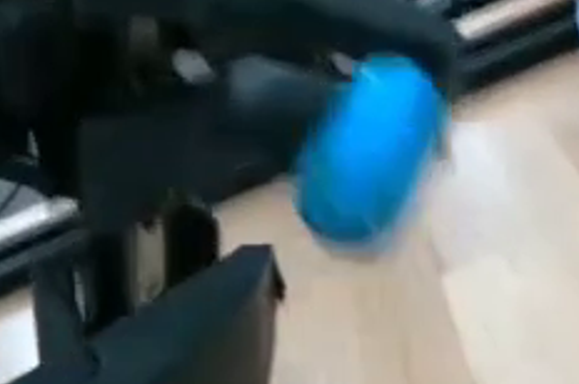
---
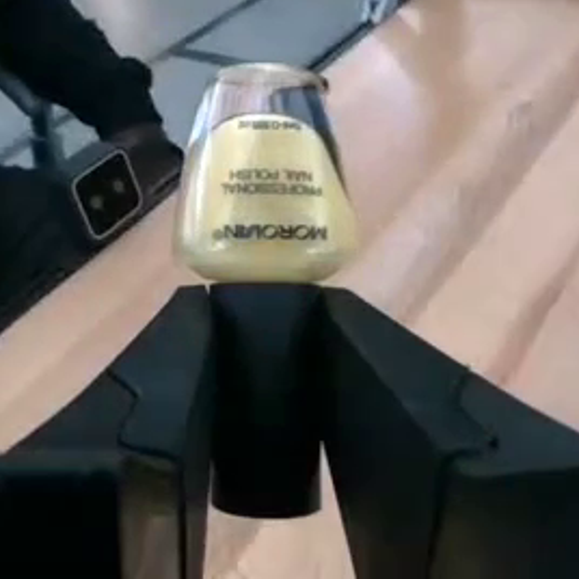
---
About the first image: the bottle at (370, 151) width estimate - 2 centimetres
